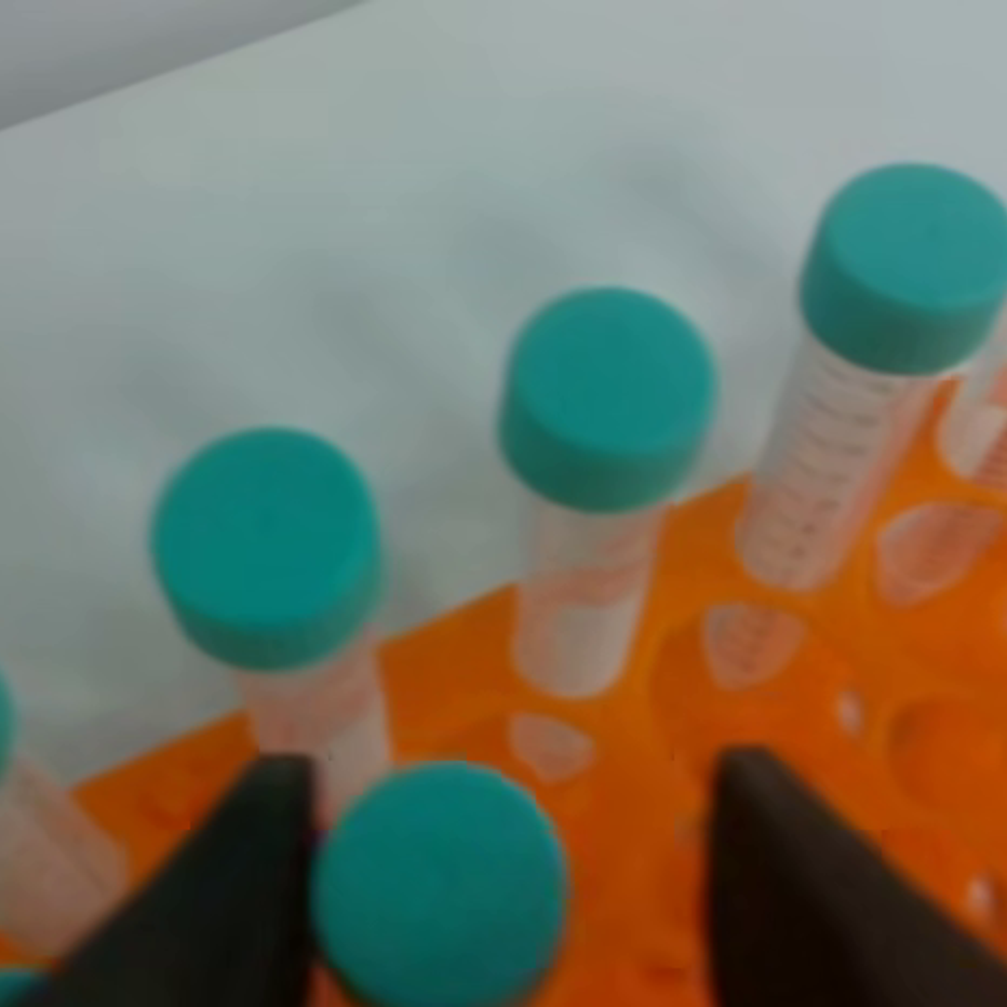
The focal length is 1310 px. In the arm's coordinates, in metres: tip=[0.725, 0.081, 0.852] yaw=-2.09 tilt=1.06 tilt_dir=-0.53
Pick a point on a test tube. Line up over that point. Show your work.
Test tube: at (910, 264)
Spot straight below the gripper: below the picture
Offset right in the picture ≈ 0.052 m
Offset up in the picture ≈ 0.076 m
Picture right, in the arm's axes = (cos(yaw), sin(yaw)) = (cos(-2.09), sin(-2.09)) = (-0.496, -0.868)
Picture up, in the arm's axes = (-sin(yaw), cos(yaw)) = (0.868, -0.496)
Move = offset right * picture right + offset up * picture up = 0.052 * (-0.496, -0.868) + 0.076 * (0.868, -0.496) = (0.040, -0.083) m
Goal = tip + move = (0.725, 0.081) + (0.040, -0.083) = (0.765, -0.002) m
Length of the move = sqrt(0.040^2 + (-0.083)^2) = 0.092 m
Lined up to begin with (within 0.02 m)? 0.092 >= 0.02, so no
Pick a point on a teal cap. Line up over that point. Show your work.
Teal cap: at (642, 372)
Spot straight below the gripper: below the picture
Offset right in the picture ≈ 0.019 m
Offset up in the picture ≈ 0.066 m
Picture right, in the arm's axes = (cos(yaw), sin(yaw)) = (cos(-2.09), sin(-2.09)) = (-0.496, -0.868)
Picture up, in the arm's axes = (-sin(yaw), cos(yaw)) = (0.868, -0.496)
Move = offset right * picture right + offset up * picture up = 0.019 * (-0.496, -0.868) + 0.066 * (0.868, -0.496) = (0.048, -0.049) m
Goal = tip + move = (0.725, 0.081) + (0.048, -0.049) = (0.773, 0.032) m
Length of the move = sqrt(0.048^2 + (-0.049)^2) = 0.069 m
Lined up to begin with (within 0.02 m)? 0.069 >= 0.02, so no
